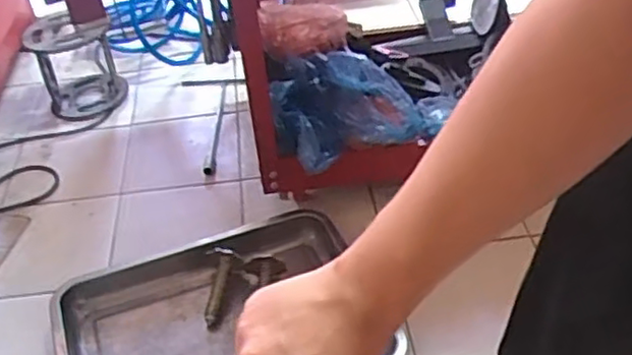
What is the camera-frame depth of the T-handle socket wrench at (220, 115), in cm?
118.2
